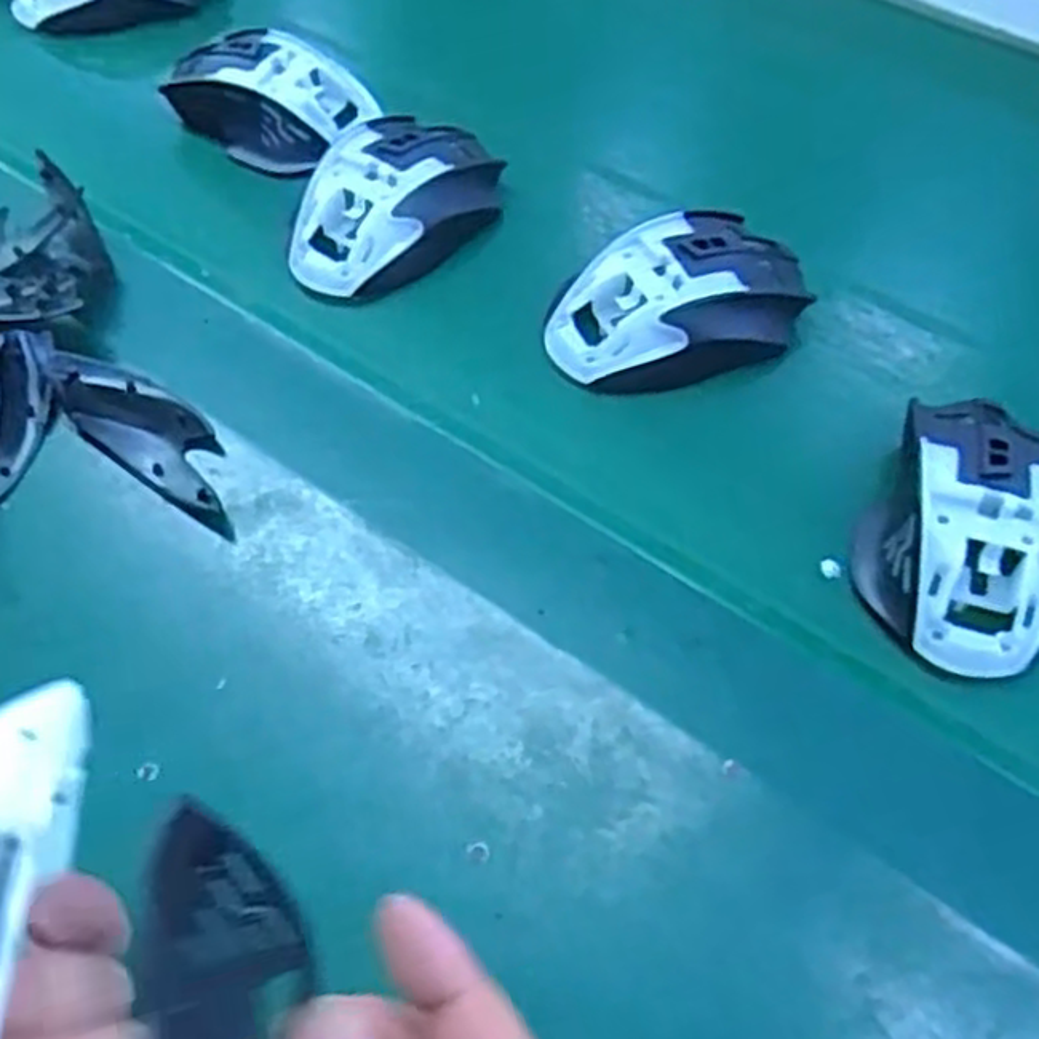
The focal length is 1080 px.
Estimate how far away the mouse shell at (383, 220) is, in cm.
49.5
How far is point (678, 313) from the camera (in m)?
0.445
